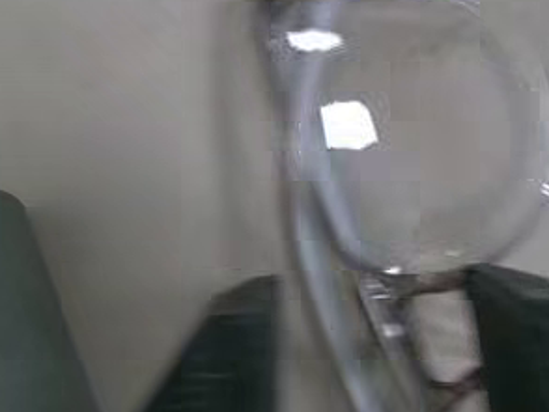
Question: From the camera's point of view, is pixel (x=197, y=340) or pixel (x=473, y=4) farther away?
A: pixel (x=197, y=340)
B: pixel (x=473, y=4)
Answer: B

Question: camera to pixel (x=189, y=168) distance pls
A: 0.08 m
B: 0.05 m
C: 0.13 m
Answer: C

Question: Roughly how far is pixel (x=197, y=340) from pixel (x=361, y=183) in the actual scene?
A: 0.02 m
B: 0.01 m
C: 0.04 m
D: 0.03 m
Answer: C

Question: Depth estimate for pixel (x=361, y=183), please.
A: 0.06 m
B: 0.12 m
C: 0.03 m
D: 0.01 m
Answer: B

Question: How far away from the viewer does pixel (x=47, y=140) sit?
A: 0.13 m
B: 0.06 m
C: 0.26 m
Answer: A

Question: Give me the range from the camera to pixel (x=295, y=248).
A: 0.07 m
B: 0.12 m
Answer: B

